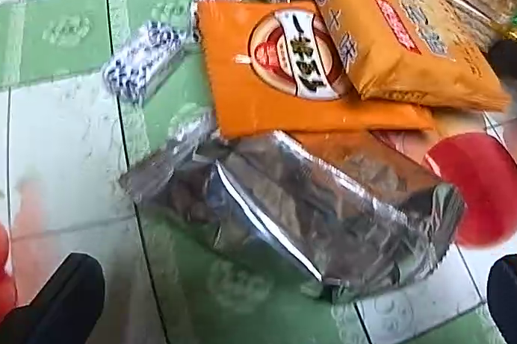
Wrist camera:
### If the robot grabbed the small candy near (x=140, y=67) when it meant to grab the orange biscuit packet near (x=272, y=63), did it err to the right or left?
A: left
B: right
A

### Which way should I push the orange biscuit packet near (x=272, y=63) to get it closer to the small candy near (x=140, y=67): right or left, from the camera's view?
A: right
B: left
B

